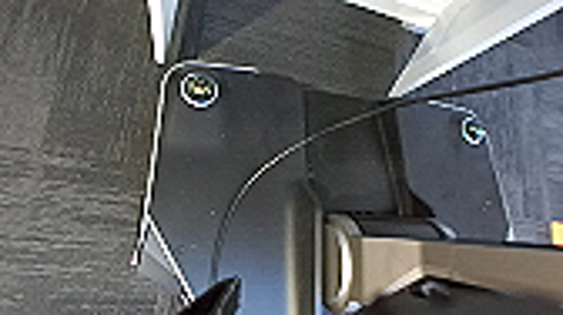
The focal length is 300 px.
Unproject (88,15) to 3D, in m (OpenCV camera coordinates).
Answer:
(-0.418, -0.334, 0.660)

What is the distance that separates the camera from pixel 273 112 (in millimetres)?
483

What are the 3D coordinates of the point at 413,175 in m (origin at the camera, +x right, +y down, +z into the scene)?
(0.244, 0.018, 0.537)

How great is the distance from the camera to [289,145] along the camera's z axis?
474 millimetres

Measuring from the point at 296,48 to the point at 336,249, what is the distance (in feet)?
2.068

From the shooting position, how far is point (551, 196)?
42.02 inches

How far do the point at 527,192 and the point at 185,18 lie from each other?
122.3 centimetres

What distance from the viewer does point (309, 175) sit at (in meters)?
0.499

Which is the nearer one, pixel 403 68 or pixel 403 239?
pixel 403 239

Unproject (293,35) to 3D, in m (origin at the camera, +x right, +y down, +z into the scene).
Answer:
(0.044, -0.365, 0.837)

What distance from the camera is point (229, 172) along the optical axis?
1.408 feet

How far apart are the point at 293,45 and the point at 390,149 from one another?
17.16 inches

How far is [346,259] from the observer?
35.6 centimetres

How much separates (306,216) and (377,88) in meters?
0.608

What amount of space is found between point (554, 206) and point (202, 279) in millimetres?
1284

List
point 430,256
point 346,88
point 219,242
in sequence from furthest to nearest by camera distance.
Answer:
point 346,88 > point 219,242 > point 430,256

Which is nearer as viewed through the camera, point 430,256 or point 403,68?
point 430,256

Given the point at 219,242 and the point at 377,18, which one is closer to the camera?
the point at 219,242

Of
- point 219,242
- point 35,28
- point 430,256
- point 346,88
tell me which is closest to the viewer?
point 430,256

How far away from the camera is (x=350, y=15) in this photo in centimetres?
91.4

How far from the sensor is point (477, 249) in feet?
0.753

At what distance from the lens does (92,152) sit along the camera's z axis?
63.5 centimetres

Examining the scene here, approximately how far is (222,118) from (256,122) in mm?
52
